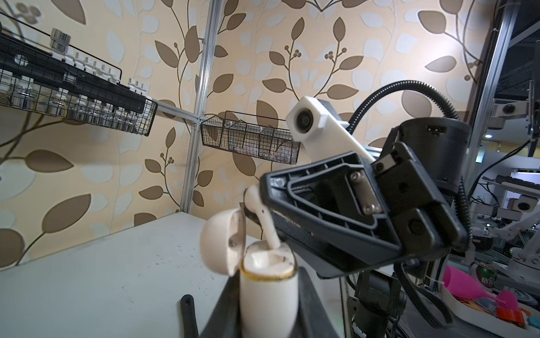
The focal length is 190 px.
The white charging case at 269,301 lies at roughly 0.06 meters from the camera.
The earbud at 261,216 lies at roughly 0.09 meters from the camera.
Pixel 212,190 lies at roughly 0.91 meters from the camera.
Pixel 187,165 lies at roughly 0.90 meters from the camera.
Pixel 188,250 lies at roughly 0.59 meters from the camera.
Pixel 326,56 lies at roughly 0.74 meters from the camera.
